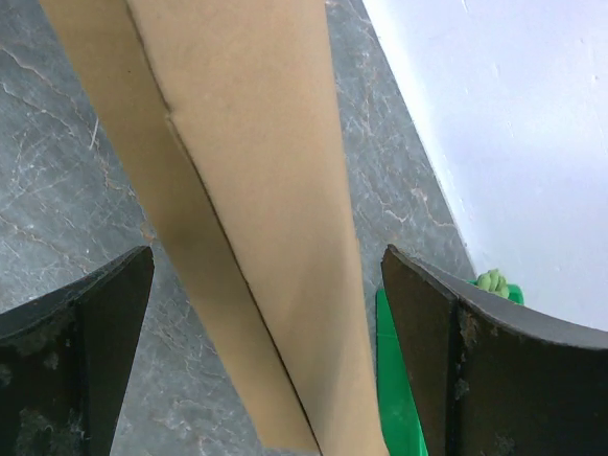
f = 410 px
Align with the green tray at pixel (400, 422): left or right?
Right
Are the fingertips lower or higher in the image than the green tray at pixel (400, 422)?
Higher
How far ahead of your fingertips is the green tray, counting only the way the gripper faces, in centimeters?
0.8 cm
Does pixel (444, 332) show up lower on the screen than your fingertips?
Yes
